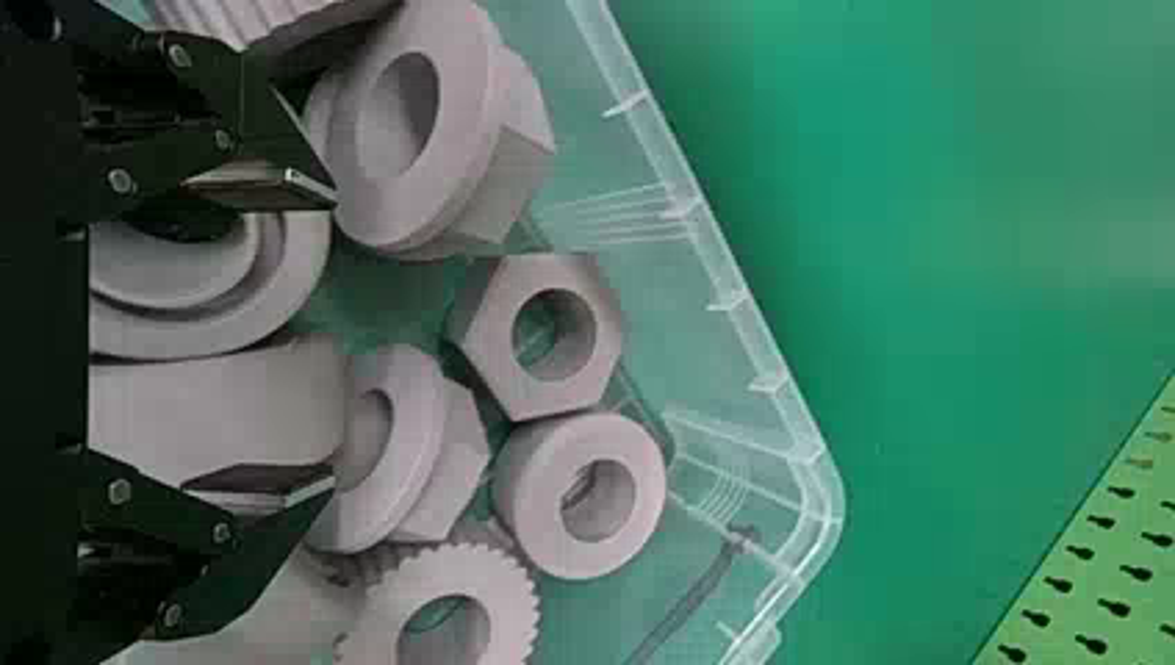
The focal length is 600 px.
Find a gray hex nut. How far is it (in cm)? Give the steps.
Pixel: (555, 383)
Opposite edges: (450, 338), (622, 338)
Size in the image = 622 - 450 = 172 px
True size: about 9.4 cm
Depth = focal length * true size / size in the image = 600 * 9.4 / 172 = 32.8 cm
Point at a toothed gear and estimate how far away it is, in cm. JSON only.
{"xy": [466, 572], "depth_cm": 30.8}
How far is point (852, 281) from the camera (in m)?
0.501
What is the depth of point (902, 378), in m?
0.543
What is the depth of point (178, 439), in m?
0.207
